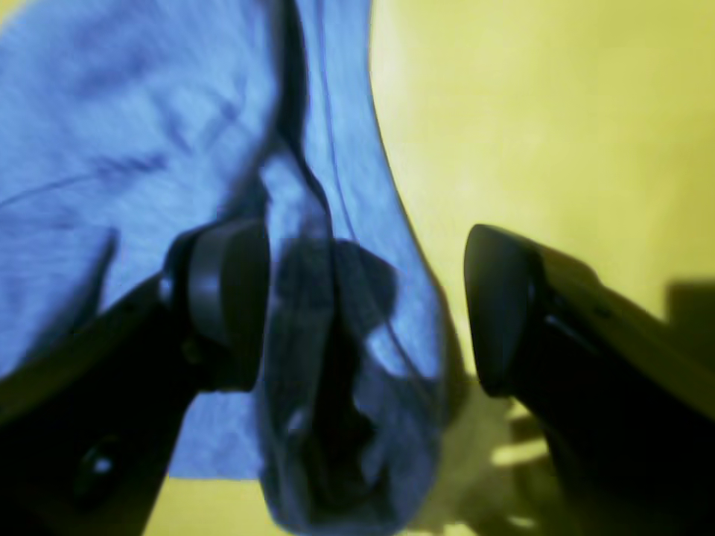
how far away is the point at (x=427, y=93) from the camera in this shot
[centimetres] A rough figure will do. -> Close to 14 cm.
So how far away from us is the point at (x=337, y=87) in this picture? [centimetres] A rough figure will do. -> It's about 15 cm away.
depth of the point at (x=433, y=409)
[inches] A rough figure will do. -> I'd say 5 in.
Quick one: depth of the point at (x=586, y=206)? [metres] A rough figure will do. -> The depth is 0.12 m.
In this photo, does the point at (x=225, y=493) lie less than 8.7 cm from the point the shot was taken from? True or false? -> false
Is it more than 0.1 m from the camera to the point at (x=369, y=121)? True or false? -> true
